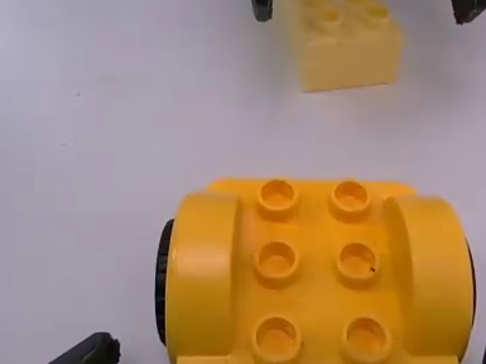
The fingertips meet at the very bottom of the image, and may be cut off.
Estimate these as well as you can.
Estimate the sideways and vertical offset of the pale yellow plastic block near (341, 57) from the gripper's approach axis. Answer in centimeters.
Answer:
right by 1.3 centimeters / up by 3.7 centimeters
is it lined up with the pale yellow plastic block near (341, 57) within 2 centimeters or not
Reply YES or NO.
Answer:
NO
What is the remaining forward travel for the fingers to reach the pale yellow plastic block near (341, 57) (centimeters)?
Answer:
roughly 9.3 centimeters
